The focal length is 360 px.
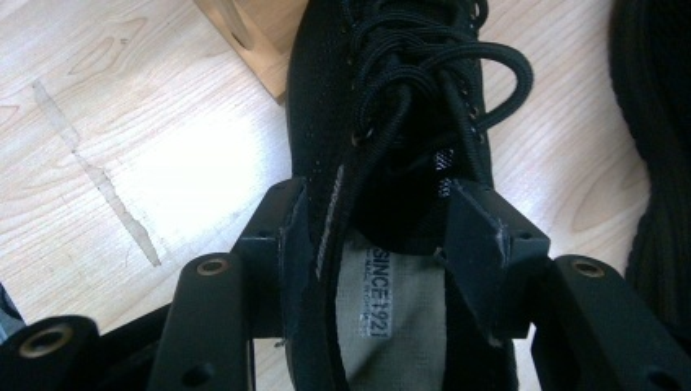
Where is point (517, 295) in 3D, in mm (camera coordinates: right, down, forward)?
(37, 21, 76)

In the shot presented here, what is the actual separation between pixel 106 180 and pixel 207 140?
0.218 ft

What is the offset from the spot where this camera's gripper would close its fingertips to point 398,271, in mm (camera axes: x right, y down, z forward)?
(15, 28, 51)

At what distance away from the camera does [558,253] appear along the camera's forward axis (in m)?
0.199

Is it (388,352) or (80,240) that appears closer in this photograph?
(388,352)

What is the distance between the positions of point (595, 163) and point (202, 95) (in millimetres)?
243

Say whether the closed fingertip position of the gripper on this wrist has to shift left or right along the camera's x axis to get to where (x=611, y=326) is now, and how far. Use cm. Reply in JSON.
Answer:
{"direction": "right", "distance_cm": 3.2}

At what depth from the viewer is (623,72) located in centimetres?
20.7

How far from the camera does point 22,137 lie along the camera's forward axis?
8.78 inches

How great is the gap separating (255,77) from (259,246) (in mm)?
177

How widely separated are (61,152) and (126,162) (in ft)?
0.143

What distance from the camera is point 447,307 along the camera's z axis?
0.504 feet

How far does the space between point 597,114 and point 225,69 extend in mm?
232

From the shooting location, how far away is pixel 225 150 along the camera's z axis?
0.217 metres

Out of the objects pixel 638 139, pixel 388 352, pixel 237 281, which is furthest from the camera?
pixel 638 139

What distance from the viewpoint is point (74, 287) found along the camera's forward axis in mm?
206

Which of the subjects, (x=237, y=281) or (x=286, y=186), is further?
(x=286, y=186)

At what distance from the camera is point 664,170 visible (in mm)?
188

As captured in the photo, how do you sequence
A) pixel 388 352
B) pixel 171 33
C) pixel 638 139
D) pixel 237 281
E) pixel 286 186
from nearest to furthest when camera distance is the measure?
pixel 237 281, pixel 286 186, pixel 388 352, pixel 638 139, pixel 171 33

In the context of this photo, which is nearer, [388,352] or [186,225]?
[388,352]

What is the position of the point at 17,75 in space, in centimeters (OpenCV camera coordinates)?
(-21.5, -7.9, 23.0)

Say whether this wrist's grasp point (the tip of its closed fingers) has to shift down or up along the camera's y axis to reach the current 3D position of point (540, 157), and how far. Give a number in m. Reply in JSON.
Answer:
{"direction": "up", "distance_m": 0.031}

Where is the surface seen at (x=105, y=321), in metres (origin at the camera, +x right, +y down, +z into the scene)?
(-0.138, 0.072, 0.201)

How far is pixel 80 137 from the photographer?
0.222 meters

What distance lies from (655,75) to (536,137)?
0.063m

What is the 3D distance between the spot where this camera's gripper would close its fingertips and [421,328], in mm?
73

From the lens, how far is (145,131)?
22.1 cm
